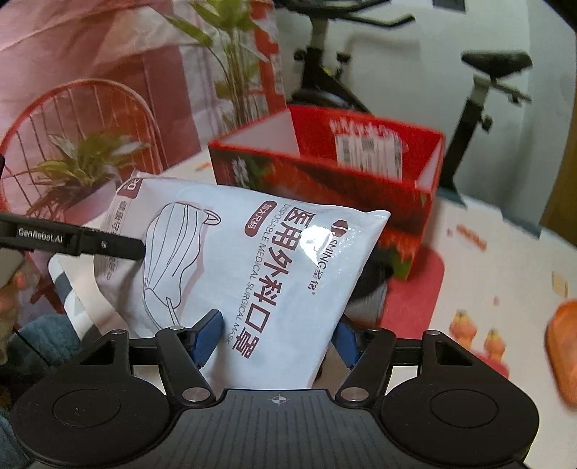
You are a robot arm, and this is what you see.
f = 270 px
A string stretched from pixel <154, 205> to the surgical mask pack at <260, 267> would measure 11 centimeters.
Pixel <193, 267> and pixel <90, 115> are 51 centimeters apart.
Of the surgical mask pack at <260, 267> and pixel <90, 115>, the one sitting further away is pixel <90, 115>.
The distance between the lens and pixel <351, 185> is 27 centimeters.
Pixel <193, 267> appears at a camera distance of 16 centimeters.
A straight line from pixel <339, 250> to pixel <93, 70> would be 60 centimeters long.
